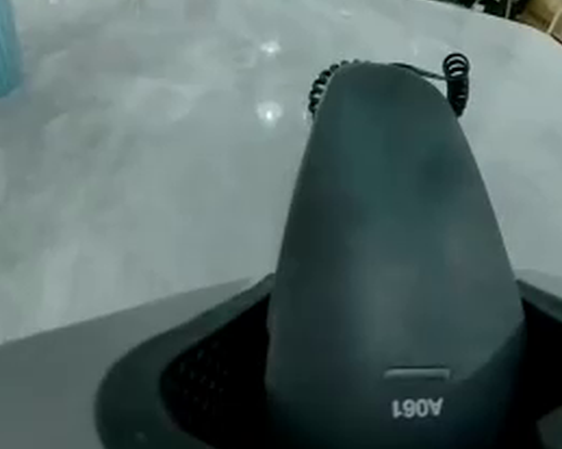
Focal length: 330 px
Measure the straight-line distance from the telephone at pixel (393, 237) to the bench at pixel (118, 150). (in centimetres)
18.7 centimetres
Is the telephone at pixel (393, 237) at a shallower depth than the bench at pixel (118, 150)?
yes
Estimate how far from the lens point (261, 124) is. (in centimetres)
22.9 centimetres
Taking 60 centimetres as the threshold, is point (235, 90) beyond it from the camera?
no
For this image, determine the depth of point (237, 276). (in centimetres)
16.8 centimetres
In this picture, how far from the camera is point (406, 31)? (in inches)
13.7 inches
